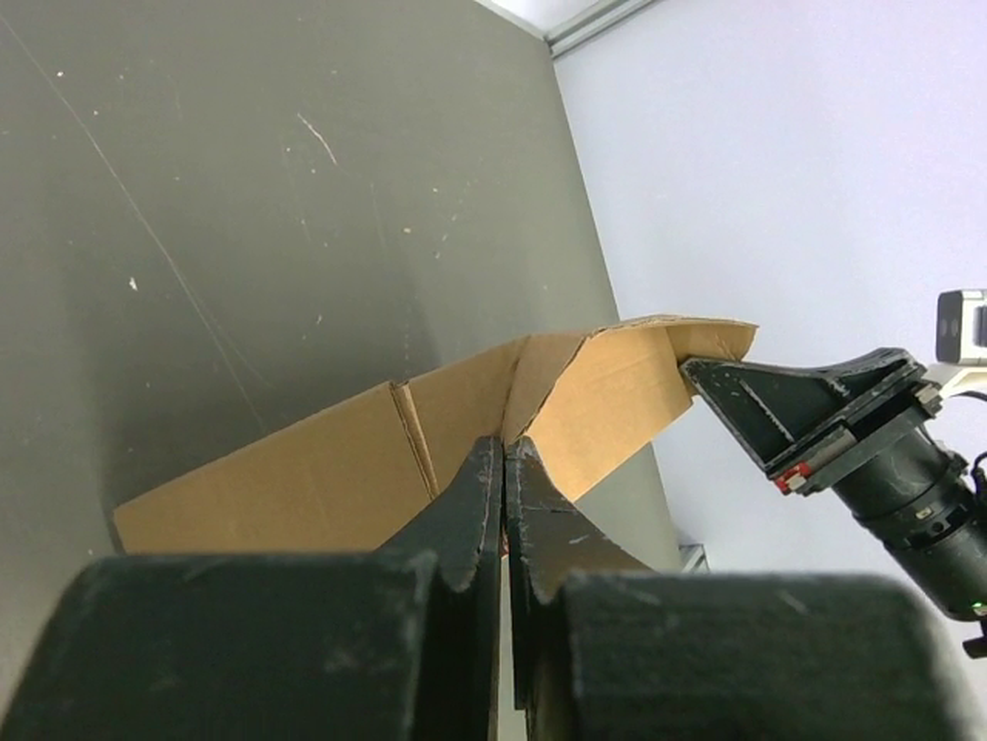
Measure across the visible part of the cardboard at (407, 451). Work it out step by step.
Real span: about 31.0 cm
Edge pixels: (117, 521), (687, 385)
Span in the image = sqrt((687 - 117)^2 + (521 - 385)^2) = 586 px
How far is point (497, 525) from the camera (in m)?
0.093
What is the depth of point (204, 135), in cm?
35.2
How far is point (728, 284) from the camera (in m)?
0.760
